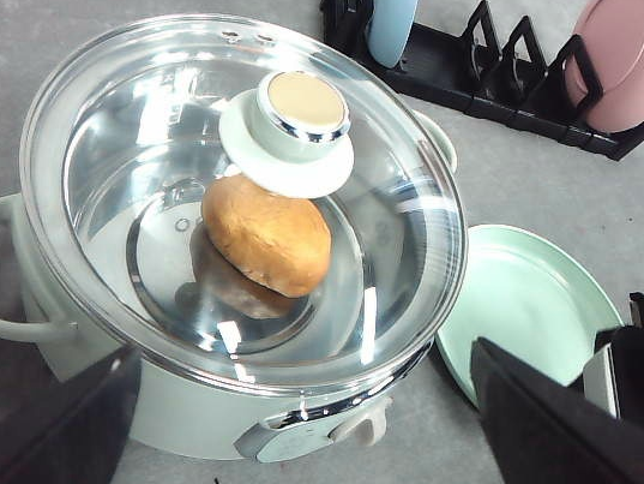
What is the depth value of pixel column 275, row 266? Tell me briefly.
Estimated at 33.6 cm.

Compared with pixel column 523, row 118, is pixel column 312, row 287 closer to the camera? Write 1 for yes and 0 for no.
1

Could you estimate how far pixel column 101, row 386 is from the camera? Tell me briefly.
10.3 cm or so.

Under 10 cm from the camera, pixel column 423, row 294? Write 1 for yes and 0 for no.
0

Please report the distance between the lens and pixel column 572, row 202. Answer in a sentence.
I'd say 62.4 cm.

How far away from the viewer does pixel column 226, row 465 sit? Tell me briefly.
34.8 cm.

